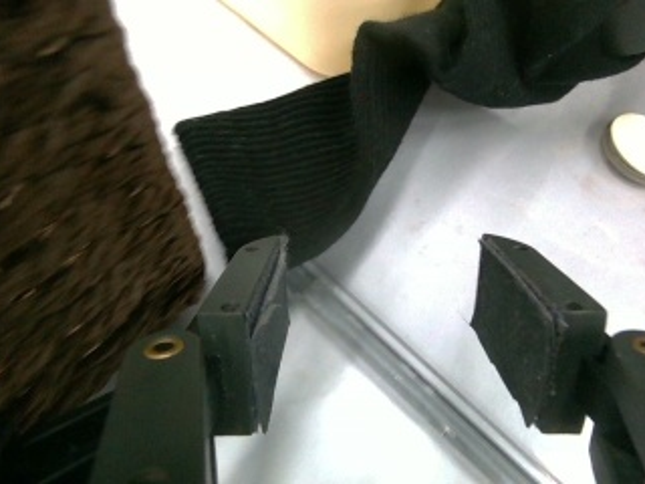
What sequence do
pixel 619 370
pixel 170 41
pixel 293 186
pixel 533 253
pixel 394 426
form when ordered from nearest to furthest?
pixel 619 370 < pixel 533 253 < pixel 394 426 < pixel 293 186 < pixel 170 41

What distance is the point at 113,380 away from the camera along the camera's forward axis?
99 mm

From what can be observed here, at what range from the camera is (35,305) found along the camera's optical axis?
3.11 inches

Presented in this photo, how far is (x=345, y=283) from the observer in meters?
0.144

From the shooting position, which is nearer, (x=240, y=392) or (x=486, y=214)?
(x=240, y=392)

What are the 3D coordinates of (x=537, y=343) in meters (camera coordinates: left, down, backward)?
(-0.036, 0.017, -0.072)

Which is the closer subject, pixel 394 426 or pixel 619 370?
pixel 619 370

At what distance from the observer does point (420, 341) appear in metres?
0.138

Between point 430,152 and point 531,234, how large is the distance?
0.050 metres

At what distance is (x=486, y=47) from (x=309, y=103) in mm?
64

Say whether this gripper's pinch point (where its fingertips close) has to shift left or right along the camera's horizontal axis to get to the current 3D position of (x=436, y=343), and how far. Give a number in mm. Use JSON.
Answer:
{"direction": "right", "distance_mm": 22}

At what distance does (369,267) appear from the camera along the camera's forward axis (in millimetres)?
147

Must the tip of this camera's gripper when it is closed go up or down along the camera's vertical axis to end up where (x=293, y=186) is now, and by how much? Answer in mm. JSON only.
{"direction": "up", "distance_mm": 26}

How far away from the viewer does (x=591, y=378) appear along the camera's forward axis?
0.066 meters

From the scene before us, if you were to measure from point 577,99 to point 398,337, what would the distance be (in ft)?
0.479

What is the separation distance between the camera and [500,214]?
0.534 ft

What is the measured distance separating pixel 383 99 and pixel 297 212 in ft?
0.157

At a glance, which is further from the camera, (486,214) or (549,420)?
(486,214)

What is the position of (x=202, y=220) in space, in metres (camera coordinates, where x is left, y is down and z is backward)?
(0.038, -0.007, -0.140)

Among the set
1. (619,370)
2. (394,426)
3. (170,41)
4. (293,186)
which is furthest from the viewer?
(170,41)

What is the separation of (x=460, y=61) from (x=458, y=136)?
37mm

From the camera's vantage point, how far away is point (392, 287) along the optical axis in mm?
145

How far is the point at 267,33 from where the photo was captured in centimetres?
18.4

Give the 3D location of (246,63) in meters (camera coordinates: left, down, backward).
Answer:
(0.031, -0.073, -0.180)

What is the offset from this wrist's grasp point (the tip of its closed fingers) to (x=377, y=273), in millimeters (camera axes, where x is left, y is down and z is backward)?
(-4, 3, -34)

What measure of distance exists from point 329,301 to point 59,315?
76 mm

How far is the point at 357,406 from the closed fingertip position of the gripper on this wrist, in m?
0.044
